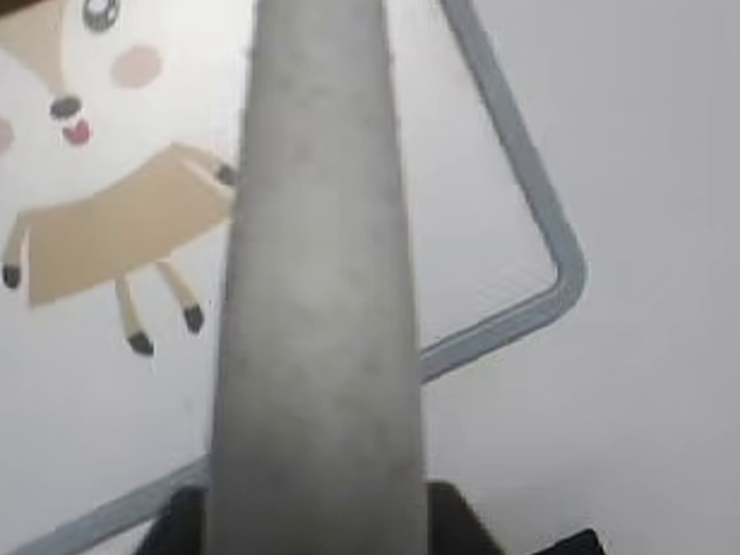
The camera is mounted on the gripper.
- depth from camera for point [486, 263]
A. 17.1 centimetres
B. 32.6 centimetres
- B
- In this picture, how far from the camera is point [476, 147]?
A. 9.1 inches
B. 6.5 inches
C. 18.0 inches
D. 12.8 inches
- D
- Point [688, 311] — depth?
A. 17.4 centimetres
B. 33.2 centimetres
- B
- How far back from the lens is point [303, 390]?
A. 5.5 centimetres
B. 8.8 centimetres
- B
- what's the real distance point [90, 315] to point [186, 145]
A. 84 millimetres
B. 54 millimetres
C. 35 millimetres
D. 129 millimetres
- B
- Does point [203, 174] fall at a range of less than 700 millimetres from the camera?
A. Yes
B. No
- A
